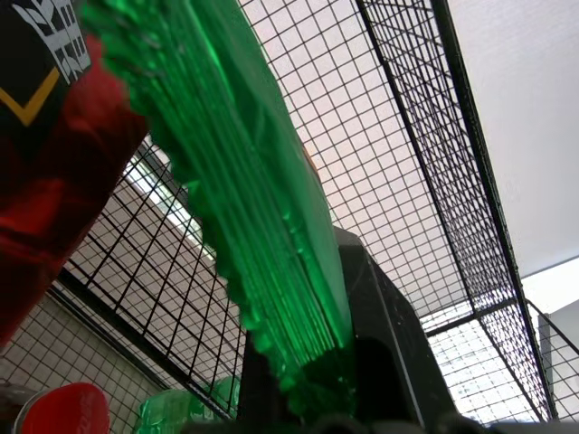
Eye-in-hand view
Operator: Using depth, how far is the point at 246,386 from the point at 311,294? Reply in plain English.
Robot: Between the point at 246,386 and the point at 311,294, the distance is 24 mm.
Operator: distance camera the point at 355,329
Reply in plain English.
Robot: Along the camera's viewing axis, the point at 355,329 is 63 mm out.
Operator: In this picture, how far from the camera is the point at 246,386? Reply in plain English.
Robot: The depth of the point at 246,386 is 66 mm.
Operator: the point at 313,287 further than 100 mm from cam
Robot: No
